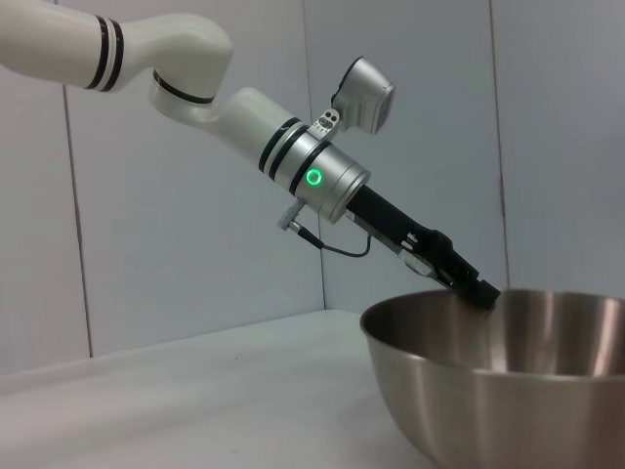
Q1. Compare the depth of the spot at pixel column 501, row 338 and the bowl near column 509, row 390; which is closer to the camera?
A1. bowl near column 509, row 390

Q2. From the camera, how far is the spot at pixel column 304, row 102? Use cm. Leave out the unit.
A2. 101.1

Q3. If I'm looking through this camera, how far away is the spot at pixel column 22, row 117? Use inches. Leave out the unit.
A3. 30.0

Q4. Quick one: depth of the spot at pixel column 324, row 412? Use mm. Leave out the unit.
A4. 528

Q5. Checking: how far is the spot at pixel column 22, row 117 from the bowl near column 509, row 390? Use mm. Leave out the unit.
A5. 698

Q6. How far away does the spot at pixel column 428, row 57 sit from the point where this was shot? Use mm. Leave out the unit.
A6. 787

